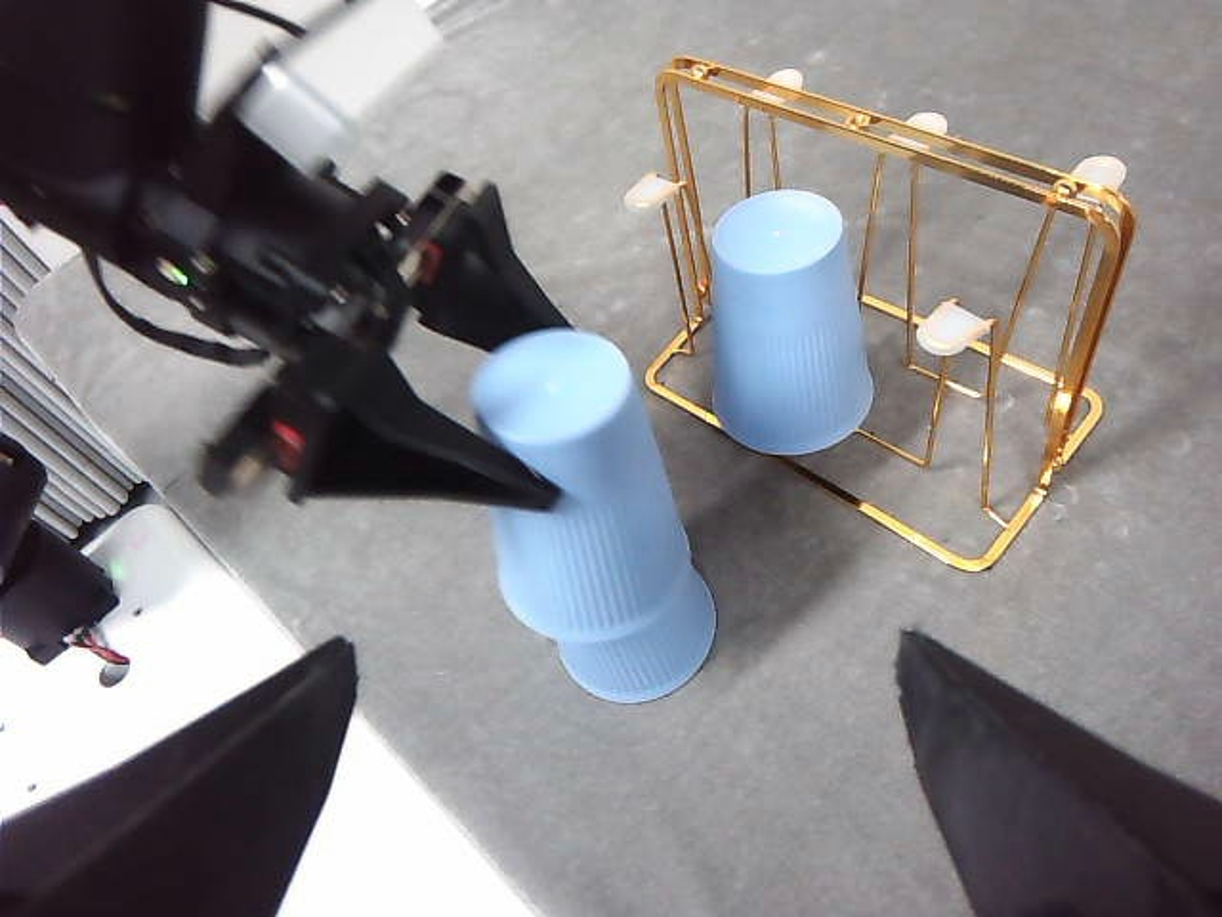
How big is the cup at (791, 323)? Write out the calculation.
Real size ≈ 12.4 cm
Edge pixels: (788, 189), (794, 453)
Apparent size = √((794 - 788)² + (453 - 189)²) = 264 px
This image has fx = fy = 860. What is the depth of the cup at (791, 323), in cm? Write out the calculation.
Depth = focal length · real size / apparent size = 860 · 12.4 / 264 = 40.4 cm
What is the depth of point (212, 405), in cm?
61.1
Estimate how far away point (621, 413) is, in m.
0.282
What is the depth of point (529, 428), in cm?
28.1
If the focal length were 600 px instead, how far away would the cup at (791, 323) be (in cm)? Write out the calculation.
Depth = focal length · real size / apparent size = 600 · 12.4 / 264 = 28.2 cm
